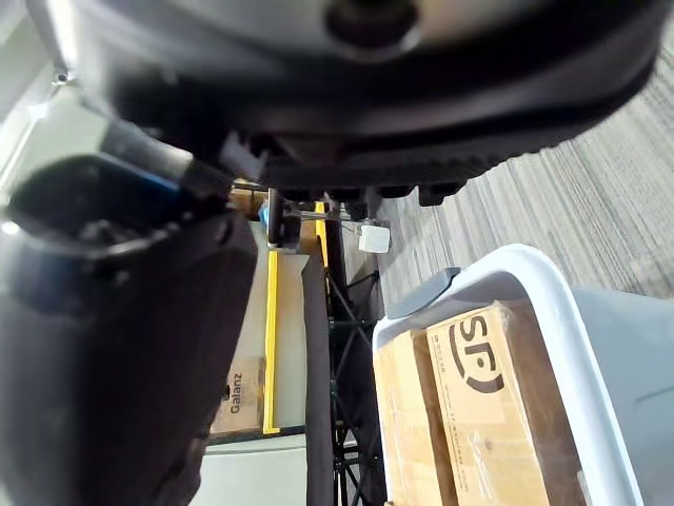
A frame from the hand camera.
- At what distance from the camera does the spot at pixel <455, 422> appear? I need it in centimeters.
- Approximately 34.1 centimetres
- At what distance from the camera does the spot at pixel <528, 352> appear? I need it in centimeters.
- Approximately 27.2 centimetres
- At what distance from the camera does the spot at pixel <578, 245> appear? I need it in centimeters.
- Approximately 77.9 centimetres
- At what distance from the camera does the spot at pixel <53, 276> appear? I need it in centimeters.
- Approximately 4.3 centimetres
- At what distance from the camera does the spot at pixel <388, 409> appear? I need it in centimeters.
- Approximately 48.4 centimetres
